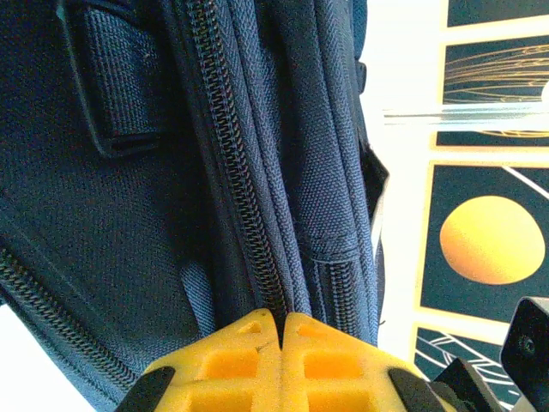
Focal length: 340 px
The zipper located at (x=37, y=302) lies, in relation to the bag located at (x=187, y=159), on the left side of it in the image.
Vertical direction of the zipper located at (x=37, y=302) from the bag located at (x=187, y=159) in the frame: down
